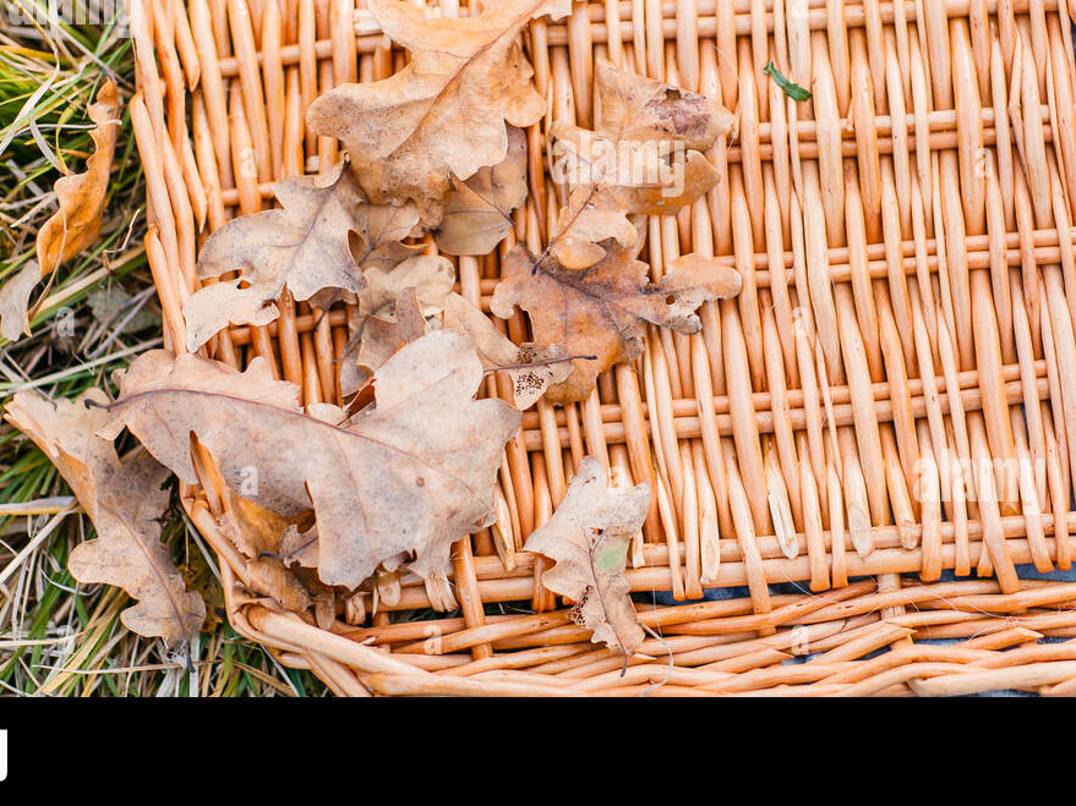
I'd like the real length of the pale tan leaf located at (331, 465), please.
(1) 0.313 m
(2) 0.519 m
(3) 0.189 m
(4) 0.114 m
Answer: 4
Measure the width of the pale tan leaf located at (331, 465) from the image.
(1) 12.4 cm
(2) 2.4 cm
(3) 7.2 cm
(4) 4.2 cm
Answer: 3
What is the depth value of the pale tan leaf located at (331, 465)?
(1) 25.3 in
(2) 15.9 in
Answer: 2
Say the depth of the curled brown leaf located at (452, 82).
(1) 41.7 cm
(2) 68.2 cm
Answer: 1
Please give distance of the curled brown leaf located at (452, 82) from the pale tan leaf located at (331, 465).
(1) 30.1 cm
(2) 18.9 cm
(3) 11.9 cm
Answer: 3
